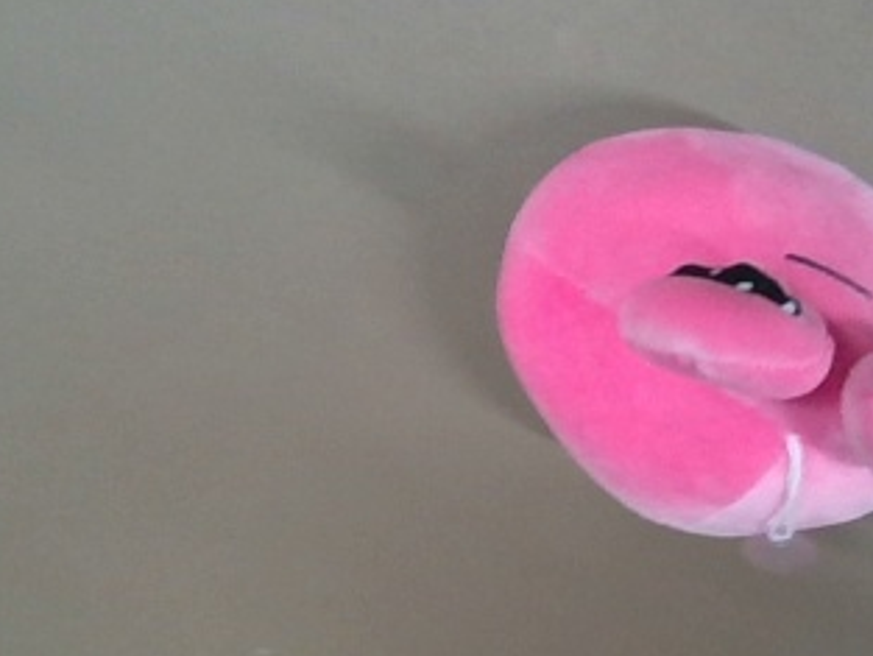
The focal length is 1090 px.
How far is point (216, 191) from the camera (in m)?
0.483
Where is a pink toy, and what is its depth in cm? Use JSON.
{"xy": [737, 336], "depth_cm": 30.0}
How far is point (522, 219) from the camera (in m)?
0.431
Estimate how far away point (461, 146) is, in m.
0.471
